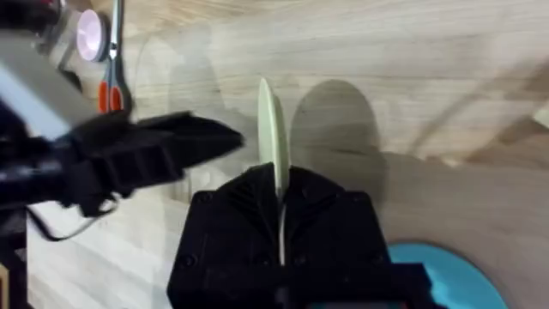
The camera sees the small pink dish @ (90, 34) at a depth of 513 millimetres.
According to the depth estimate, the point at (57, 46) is 590 millimetres from the camera.
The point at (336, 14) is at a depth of 279 millimetres.
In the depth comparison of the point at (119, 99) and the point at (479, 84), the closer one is the point at (479, 84).
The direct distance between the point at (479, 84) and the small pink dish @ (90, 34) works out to 555 millimetres.
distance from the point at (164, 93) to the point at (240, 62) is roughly 141 millimetres
